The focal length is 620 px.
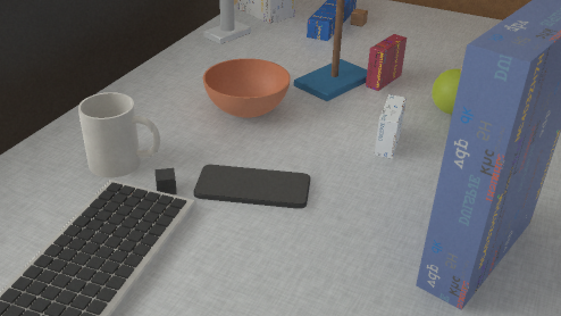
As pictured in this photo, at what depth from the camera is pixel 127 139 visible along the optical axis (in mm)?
851

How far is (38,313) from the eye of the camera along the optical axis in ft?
2.099

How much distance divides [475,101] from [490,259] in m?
0.219

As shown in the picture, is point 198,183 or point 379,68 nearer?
point 198,183

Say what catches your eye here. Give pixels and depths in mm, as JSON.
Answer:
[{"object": "mug", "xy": [114, 134], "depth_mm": 834}, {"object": "phone", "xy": [253, 186], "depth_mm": 847}, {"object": "box", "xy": [327, 15], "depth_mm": 1292}]

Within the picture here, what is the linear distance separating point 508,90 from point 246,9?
3.066 feet

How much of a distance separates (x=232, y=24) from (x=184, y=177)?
0.497 meters

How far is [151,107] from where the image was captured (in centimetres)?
103.8

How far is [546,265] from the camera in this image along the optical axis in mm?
748

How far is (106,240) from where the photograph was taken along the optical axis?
29.15 inches

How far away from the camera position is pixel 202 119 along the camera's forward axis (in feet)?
3.307

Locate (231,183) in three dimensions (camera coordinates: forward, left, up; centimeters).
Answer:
(85.2, 6.8, -3.5)

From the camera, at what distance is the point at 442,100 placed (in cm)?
101.2

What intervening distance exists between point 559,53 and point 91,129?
1.865ft

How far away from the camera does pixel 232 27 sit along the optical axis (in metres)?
1.274

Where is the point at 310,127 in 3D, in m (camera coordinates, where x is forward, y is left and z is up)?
(0.996, -0.047, 0.048)
